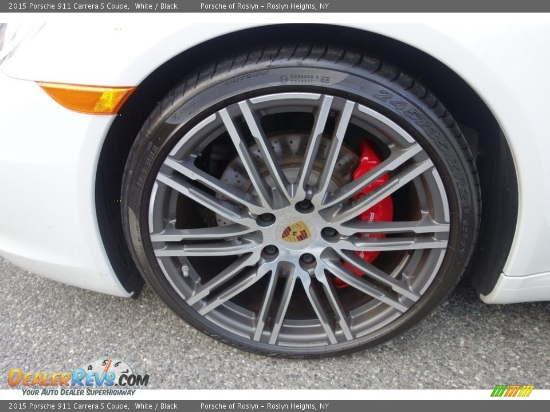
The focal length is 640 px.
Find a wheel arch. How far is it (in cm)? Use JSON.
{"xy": [370, 43], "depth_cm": 116.5}
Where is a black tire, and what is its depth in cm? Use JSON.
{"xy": [310, 79], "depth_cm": 111.2}
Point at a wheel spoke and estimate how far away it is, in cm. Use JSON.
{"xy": [389, 243], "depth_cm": 123.9}
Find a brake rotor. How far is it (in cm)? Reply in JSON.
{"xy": [290, 164], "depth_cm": 127.2}
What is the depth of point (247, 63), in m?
1.122
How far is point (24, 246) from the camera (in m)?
1.292
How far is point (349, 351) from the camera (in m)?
1.334
